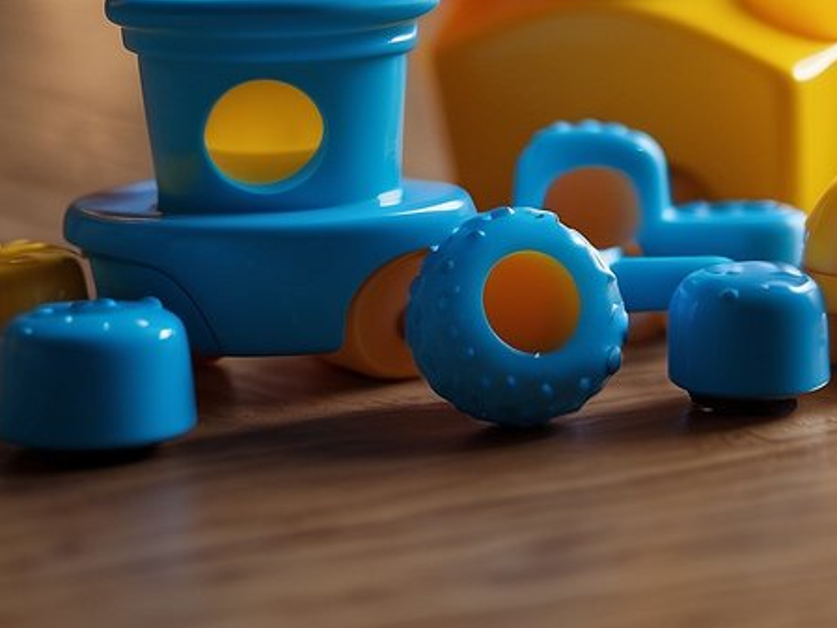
Q: Compute the norm of the vector from the blue toy cup at (274, 86) to the spot at pixel (468, 15). (Unit: centimetres) Format: JSON
A: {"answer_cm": 8.9}
Q: What's the z-distance of the blue toy cup from the camera, in centimetres? Format: JSON
A: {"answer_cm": 70.2}
Q: Could you check if the spot at pixel (616, 38) is closer to the camera than 30 centimeters? Format: JSON
A: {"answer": false}
